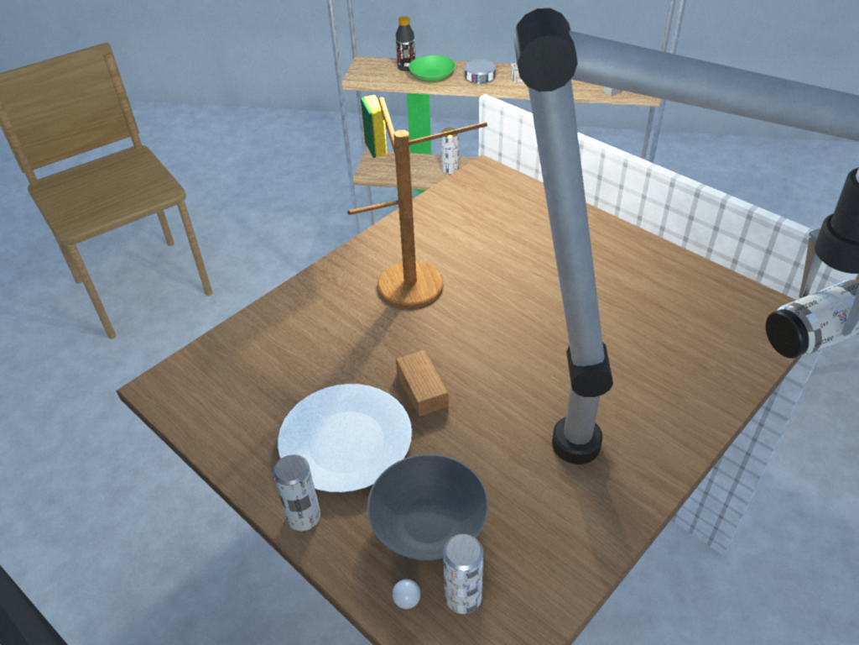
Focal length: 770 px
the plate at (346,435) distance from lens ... 1.3 metres.
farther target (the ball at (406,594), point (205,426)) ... Point (205,426).
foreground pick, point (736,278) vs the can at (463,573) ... The can at (463,573).
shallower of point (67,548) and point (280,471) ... Point (280,471).
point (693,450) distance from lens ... 1.3 metres.
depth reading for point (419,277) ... 1.6 metres.
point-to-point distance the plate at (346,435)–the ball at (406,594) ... 0.3 metres.
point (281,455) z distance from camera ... 1.3 metres.
